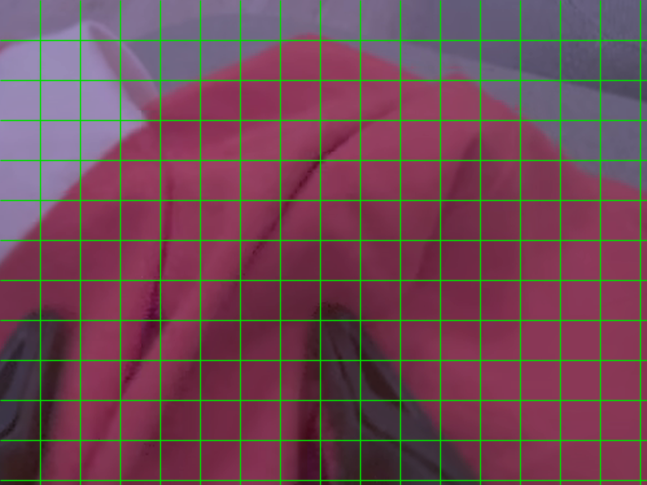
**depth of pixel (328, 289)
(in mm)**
104mm

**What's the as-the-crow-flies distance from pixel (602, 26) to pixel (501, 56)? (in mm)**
78mm

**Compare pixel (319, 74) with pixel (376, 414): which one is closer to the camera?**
pixel (376, 414)

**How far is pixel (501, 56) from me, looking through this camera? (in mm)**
565mm

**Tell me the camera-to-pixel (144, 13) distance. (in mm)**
1009mm

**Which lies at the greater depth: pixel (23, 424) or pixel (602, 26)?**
pixel (602, 26)

